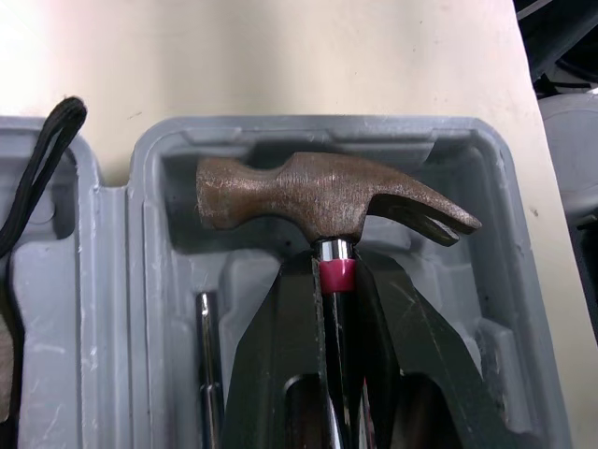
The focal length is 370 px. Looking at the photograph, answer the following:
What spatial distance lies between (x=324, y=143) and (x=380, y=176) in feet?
0.076

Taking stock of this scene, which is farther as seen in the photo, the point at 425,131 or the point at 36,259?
the point at 425,131

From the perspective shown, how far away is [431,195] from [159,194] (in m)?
0.072

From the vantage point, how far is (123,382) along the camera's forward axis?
0.085 meters

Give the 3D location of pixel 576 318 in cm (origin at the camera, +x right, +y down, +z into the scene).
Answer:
(10.7, 3.7, 14.3)

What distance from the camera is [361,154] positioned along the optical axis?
11.6 centimetres

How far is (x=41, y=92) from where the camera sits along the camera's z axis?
0.412 feet

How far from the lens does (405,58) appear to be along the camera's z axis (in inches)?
5.98

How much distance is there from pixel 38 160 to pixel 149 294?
0.044 meters

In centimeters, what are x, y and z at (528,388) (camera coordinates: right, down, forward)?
(6.9, 5.0, 11.1)

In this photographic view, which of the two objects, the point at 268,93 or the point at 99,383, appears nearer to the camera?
the point at 99,383

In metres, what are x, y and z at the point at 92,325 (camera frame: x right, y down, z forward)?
(-0.049, 0.023, 0.084)

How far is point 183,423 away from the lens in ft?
0.309

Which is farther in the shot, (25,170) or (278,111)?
(278,111)

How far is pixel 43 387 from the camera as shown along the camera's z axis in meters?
0.082

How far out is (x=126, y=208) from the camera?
9.3 cm

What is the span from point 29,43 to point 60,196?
0.226ft

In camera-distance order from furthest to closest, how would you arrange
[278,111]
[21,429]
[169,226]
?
[278,111] > [169,226] > [21,429]

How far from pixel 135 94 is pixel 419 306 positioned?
0.119 meters

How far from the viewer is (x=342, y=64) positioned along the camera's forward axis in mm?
147

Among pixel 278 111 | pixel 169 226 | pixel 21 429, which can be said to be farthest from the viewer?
pixel 278 111

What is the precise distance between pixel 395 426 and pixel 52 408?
75 millimetres

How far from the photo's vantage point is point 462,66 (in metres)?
0.156
